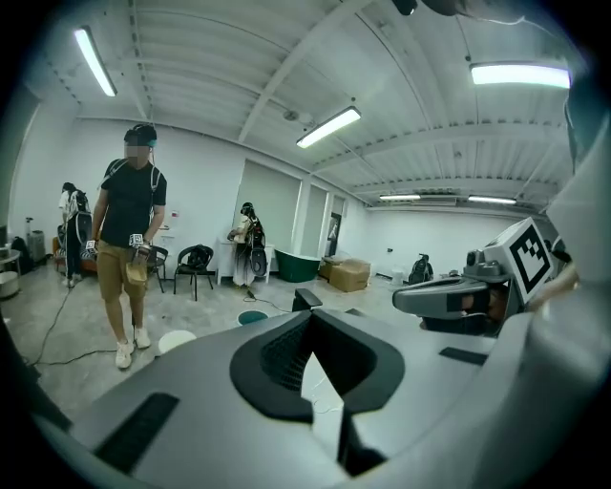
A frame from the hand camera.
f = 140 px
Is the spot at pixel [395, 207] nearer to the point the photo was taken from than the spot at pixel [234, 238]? No.
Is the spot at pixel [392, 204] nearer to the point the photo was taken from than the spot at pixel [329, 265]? No.
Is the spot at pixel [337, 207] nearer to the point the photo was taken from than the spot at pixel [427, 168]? No.
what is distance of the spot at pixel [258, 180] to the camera 291 cm.
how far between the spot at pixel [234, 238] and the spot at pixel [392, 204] 487 cm.
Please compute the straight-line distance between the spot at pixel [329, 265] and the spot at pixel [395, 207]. 301 cm.
